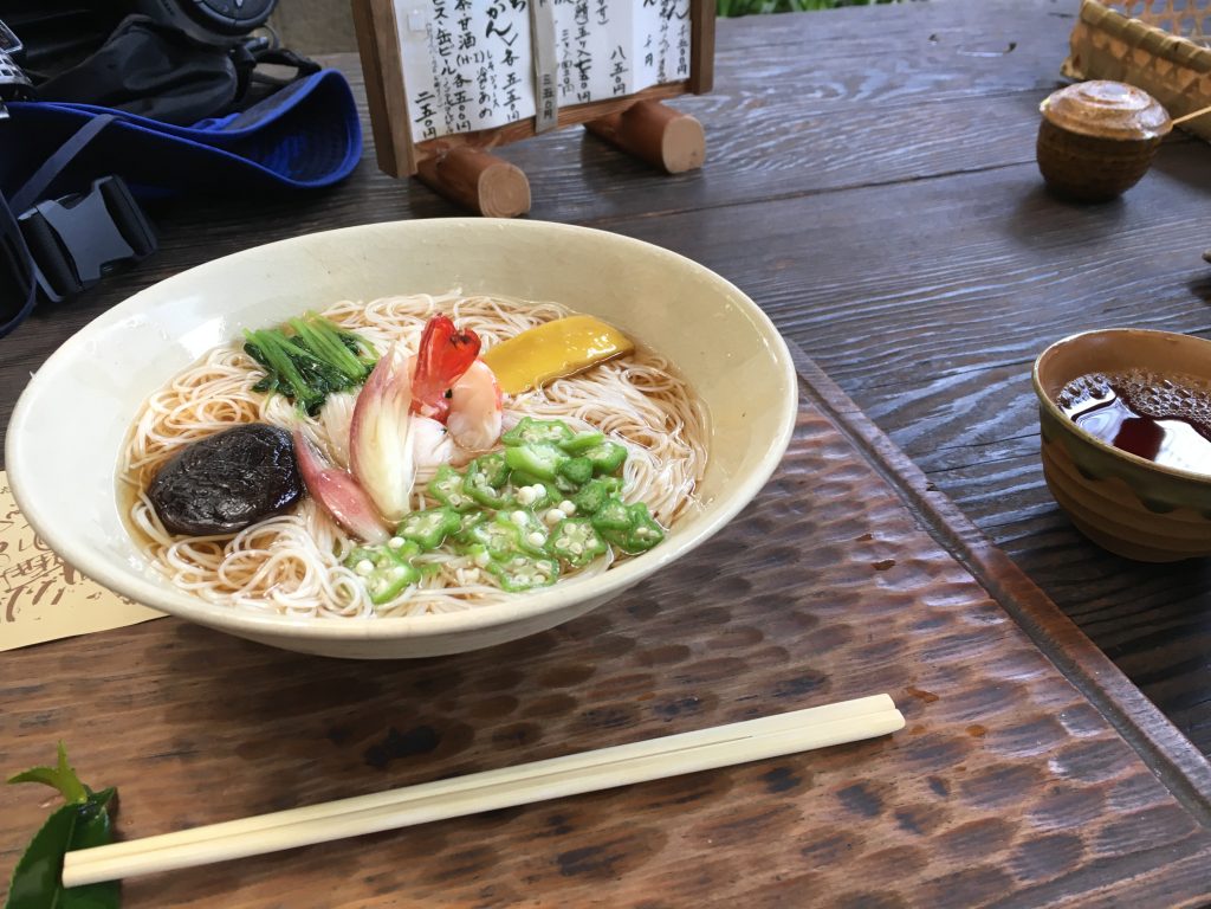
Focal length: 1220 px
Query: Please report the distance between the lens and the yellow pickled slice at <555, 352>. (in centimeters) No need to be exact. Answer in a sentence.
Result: The estimated depth of the yellow pickled slice at <555, 352> from the camera is 40 cm.
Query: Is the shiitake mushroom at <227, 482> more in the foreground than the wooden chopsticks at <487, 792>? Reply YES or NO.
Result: NO
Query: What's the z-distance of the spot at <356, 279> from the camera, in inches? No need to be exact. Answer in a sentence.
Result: Relative to the camera, the spot at <356, 279> sits at a depth of 16 in.
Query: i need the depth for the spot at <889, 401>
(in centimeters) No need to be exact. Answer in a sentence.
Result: In this image, the depth of the spot at <889, 401> is roughly 47 cm.
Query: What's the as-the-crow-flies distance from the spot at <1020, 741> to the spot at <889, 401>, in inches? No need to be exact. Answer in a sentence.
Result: Taking depth into account, the spot at <1020, 741> and the spot at <889, 401> are 7 in apart.
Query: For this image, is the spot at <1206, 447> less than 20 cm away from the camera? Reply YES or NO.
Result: NO
